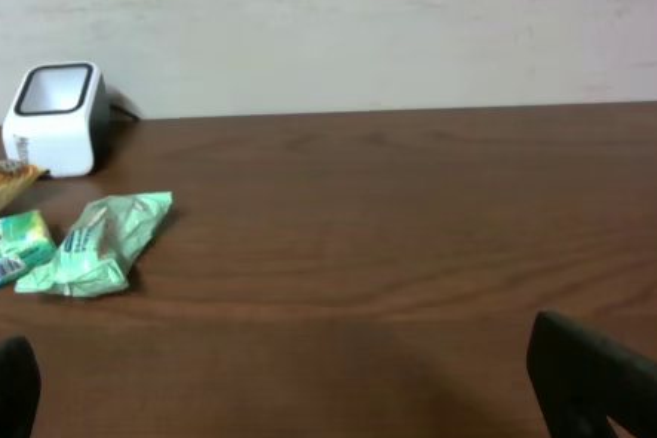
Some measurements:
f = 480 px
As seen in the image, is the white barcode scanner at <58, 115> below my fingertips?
no
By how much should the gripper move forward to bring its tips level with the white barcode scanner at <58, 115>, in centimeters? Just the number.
39.2
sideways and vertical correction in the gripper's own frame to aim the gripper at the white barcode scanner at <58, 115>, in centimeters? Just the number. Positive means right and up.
(-21.3, -5.7)
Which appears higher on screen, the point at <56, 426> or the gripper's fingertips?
the gripper's fingertips
